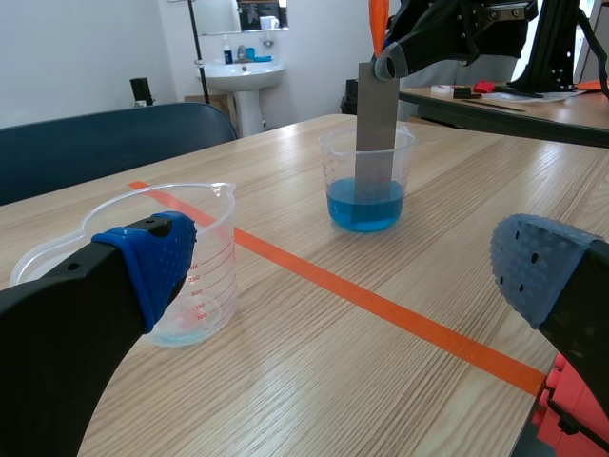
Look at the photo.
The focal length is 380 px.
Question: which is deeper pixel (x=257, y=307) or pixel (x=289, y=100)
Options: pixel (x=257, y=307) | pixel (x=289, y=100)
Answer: pixel (x=289, y=100)

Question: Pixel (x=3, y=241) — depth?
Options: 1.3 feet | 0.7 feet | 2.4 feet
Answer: 1.3 feet

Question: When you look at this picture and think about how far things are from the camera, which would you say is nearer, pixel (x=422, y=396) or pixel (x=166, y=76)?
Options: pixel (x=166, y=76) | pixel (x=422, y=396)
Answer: pixel (x=422, y=396)

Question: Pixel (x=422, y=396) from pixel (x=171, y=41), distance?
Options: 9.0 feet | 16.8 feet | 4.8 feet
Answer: 9.0 feet

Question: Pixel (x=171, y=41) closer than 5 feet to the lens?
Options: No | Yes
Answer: No

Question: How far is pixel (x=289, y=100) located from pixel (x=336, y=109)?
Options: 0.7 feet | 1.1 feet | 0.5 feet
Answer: 1.1 feet

